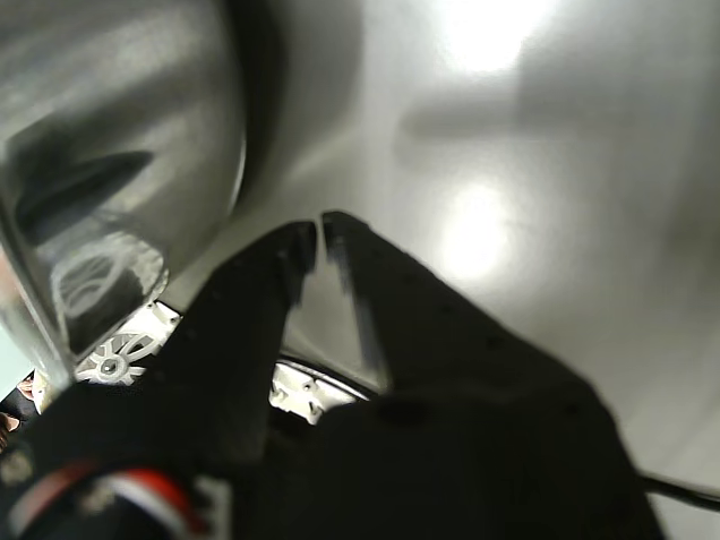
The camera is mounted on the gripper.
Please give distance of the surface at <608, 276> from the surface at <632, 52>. about 6.5 cm
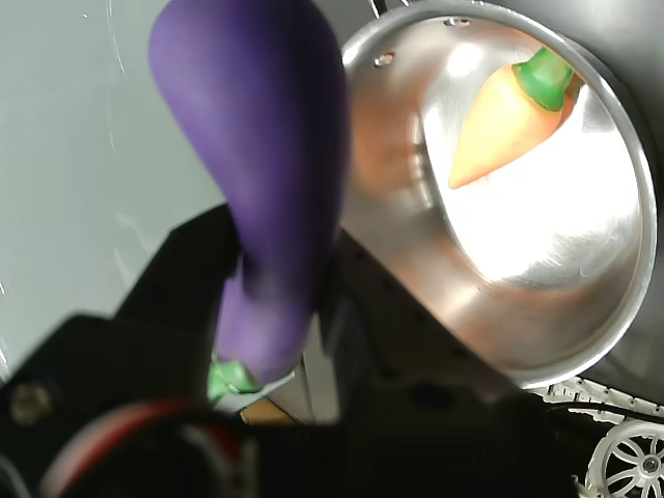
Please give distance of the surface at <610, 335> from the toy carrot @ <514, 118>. about 13.6 cm
